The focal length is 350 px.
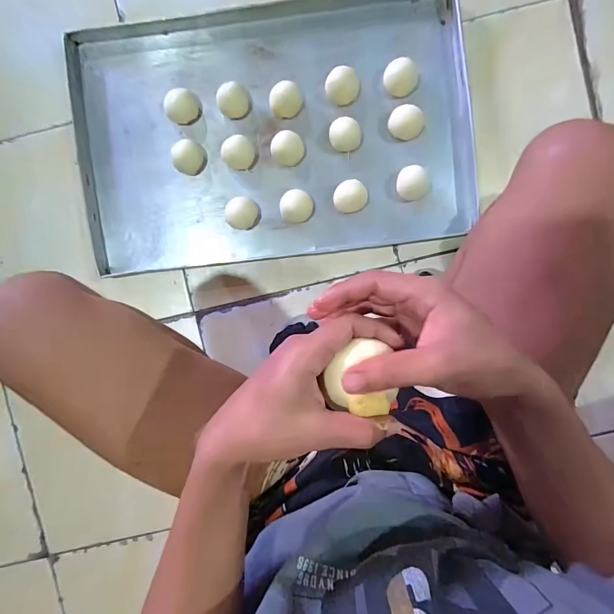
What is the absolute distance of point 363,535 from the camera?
32.3cm

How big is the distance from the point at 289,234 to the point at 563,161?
0.463 meters

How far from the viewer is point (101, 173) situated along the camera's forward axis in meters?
0.662

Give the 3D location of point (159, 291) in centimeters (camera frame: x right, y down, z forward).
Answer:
(-28.5, -3.0, 67.9)

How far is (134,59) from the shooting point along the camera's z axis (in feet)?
2.182

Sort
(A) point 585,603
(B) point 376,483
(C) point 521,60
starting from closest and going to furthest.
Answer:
(A) point 585,603 → (B) point 376,483 → (C) point 521,60

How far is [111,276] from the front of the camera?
66.8cm

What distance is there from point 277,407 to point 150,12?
0.826 metres

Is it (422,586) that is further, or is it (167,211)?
(167,211)

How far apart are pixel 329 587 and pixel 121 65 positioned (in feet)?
2.819

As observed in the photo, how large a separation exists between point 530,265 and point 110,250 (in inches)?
26.89

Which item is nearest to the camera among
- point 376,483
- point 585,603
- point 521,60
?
point 585,603

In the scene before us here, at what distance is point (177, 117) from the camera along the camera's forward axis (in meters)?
0.640

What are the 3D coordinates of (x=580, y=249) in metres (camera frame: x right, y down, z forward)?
(0.202, -0.042, 0.260)

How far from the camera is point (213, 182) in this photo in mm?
680

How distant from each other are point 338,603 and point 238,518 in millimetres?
97

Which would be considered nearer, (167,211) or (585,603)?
(585,603)

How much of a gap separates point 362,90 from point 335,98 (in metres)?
0.053

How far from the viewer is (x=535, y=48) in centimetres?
61.5

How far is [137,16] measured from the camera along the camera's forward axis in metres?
0.674

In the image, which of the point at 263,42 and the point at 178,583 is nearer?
the point at 178,583

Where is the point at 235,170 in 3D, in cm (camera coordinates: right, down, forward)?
(-13.4, -25.7, 65.9)

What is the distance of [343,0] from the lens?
2.184ft
